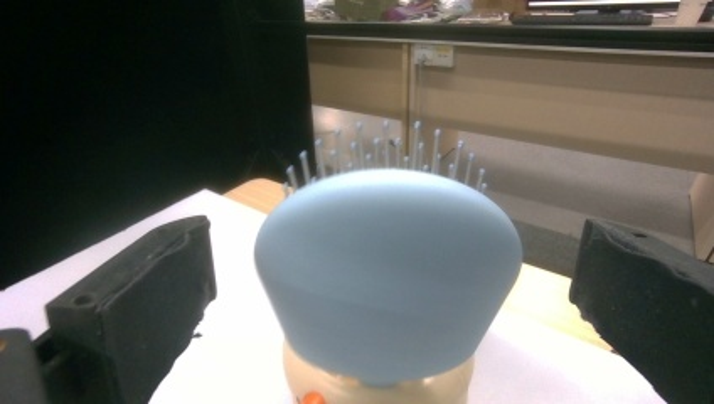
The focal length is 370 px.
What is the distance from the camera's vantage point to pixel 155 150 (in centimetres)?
119.6

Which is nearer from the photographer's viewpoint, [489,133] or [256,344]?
[256,344]

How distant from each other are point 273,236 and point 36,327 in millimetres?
382

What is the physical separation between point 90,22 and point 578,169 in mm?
2232

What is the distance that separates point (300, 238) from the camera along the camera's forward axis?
0.298ft

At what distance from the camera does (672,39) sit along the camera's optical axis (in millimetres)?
747

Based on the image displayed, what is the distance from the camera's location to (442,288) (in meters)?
0.096

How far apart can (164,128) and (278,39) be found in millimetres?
498

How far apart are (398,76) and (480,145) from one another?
90.6cm

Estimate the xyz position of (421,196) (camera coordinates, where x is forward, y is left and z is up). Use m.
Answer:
(0.080, -0.014, 0.001)

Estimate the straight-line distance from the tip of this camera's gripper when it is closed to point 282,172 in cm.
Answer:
151.6

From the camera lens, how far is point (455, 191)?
8.5 centimetres

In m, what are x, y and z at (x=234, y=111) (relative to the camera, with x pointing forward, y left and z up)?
(1.424, 0.473, 0.351)

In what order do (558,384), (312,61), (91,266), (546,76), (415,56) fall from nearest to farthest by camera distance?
1. (558,384)
2. (91,266)
3. (546,76)
4. (415,56)
5. (312,61)

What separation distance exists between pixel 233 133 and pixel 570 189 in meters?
1.631

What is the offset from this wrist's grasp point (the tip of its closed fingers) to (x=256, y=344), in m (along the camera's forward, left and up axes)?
(0.196, 0.093, -0.114)

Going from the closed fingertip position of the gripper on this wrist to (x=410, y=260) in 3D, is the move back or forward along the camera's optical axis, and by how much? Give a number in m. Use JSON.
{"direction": "back", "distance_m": 0.022}

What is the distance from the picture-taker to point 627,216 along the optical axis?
1.629 metres

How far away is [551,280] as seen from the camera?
0.384m

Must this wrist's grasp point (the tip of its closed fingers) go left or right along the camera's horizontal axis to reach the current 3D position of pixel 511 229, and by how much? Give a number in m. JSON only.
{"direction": "right", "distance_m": 0.029}

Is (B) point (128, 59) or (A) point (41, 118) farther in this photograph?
(B) point (128, 59)

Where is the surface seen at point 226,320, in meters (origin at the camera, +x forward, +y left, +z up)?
(0.331, 0.118, -0.108)

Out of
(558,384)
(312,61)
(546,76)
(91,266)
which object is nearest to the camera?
(558,384)

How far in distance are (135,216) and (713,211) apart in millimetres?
2064

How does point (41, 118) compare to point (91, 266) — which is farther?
point (41, 118)

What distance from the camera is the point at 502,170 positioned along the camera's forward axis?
2050mm

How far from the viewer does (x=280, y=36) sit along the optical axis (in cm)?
128.2
